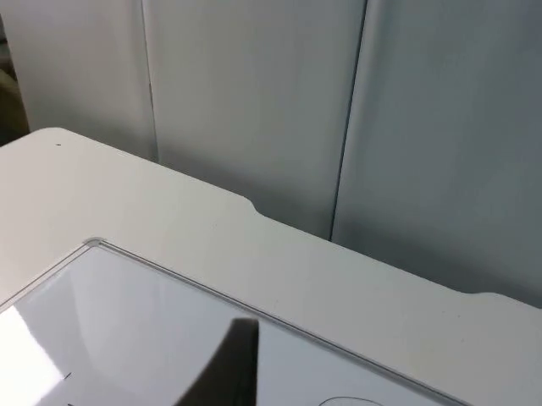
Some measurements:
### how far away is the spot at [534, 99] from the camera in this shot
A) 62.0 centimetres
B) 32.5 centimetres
A

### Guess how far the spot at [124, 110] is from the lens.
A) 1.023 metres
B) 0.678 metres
A

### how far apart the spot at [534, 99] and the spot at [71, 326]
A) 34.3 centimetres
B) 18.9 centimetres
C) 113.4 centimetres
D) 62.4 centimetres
D

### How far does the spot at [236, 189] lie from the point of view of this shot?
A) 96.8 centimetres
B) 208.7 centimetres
A

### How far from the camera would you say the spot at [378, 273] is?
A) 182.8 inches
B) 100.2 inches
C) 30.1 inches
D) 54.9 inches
C

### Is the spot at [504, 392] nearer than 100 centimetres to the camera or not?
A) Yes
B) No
A

